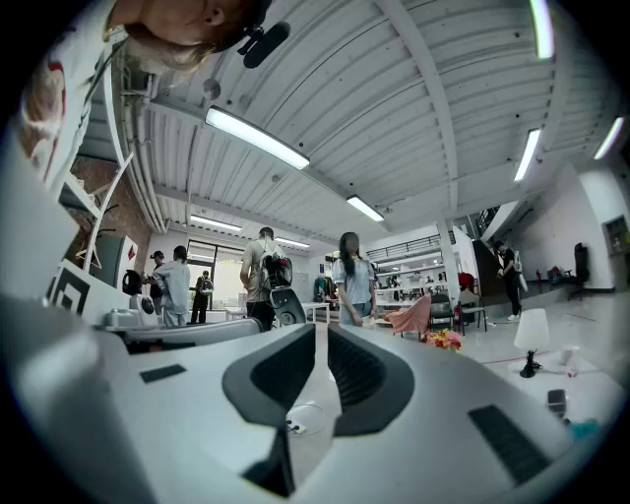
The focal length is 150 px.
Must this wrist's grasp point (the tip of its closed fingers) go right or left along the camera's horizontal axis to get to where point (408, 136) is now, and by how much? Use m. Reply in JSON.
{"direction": "right", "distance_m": 1.226}

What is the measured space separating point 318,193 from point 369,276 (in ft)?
6.606

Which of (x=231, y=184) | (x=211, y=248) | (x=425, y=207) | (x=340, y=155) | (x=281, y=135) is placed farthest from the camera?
(x=211, y=248)

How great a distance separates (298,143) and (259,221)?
7.510 feet

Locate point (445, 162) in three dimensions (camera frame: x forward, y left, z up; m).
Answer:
(1.811, -2.149, 1.482)

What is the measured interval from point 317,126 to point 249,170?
4.309 feet

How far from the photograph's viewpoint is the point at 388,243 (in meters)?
4.810

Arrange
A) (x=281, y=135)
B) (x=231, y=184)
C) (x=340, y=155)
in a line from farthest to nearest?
(x=231, y=184) > (x=340, y=155) > (x=281, y=135)

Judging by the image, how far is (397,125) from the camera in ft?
4.592

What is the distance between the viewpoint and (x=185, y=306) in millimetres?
1454

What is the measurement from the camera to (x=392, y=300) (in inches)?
151.45

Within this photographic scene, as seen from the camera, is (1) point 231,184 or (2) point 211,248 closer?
(1) point 231,184

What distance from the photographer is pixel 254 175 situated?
227.1 cm

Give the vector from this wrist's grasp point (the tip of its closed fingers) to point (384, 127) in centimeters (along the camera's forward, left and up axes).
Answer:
(135.2, -84.8, 161.3)

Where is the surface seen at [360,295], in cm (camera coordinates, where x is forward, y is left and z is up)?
(136.9, -41.6, -43.6)

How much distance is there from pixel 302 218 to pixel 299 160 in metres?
2.205

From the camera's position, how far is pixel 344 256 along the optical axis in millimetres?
1512

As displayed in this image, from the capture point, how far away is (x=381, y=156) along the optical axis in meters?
1.915

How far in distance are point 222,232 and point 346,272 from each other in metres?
4.752

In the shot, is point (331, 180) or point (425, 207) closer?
point (331, 180)

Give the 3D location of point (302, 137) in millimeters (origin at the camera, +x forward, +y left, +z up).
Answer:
(1654, 197, 1484)

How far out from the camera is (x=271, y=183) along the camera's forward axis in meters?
2.498

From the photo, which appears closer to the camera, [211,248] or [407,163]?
[407,163]

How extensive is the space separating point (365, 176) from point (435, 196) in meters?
1.852

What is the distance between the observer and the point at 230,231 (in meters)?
4.497

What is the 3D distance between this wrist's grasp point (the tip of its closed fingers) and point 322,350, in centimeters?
282.0

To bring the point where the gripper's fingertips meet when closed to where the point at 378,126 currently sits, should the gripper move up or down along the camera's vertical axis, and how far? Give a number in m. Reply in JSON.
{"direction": "up", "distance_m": 1.612}
